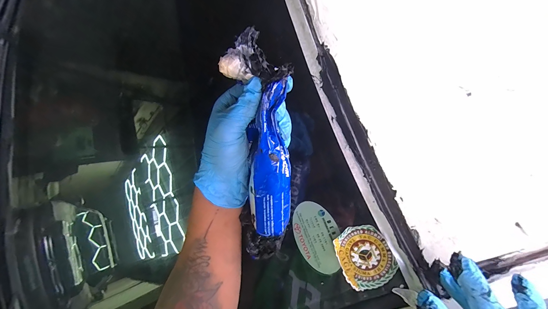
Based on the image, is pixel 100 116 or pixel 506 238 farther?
pixel 100 116

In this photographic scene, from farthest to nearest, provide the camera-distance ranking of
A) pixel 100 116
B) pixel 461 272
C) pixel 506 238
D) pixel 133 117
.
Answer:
pixel 133 117 → pixel 100 116 → pixel 506 238 → pixel 461 272

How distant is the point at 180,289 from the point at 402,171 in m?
0.279

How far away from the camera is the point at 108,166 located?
1.696m

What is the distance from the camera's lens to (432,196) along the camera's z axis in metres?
0.263

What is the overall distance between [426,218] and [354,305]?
128mm

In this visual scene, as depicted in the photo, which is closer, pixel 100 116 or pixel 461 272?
pixel 461 272

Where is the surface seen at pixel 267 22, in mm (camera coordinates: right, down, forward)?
(-9, -190, 345)

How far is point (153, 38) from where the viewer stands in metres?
1.195

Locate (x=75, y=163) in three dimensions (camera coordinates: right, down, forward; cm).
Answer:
(-120.6, 5.2, 146.1)

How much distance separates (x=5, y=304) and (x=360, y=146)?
0.954 m

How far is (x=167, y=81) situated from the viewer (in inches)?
56.50

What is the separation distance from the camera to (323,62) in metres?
0.306

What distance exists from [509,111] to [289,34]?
27.5cm

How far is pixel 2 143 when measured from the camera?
60.8cm

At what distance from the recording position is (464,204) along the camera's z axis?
0.845 ft

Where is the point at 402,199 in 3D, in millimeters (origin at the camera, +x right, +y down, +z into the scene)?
(143, 50, 268)

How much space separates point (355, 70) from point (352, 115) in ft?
0.195

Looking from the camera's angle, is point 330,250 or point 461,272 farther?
point 330,250

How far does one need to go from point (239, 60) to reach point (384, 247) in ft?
0.829

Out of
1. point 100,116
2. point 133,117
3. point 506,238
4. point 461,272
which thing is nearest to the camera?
point 461,272

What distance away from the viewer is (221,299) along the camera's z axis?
0.888 ft

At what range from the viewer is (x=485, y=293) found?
0.187 meters
